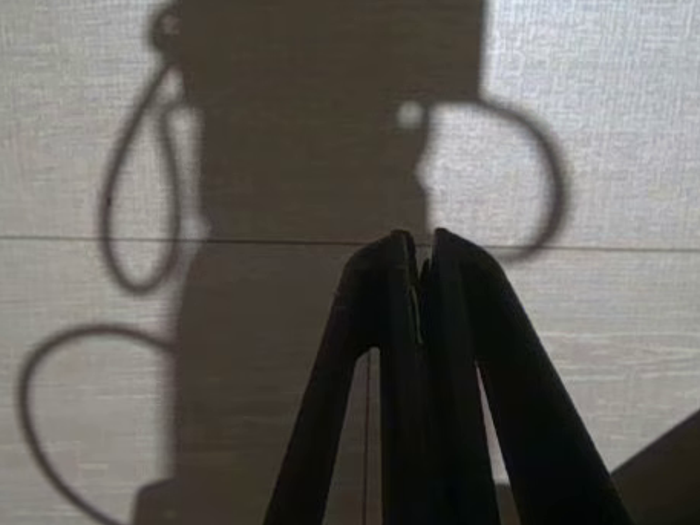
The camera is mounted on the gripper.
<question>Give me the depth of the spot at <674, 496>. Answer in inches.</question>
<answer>19.6 in</answer>
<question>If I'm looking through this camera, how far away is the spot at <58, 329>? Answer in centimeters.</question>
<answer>47.0 cm</answer>
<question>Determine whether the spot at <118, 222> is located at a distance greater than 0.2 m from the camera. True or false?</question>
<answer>True</answer>
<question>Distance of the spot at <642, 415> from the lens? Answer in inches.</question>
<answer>19.0 in</answer>
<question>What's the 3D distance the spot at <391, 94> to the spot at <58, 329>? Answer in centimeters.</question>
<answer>19.2 cm</answer>
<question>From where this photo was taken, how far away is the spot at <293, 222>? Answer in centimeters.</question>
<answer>45.0 cm</answer>
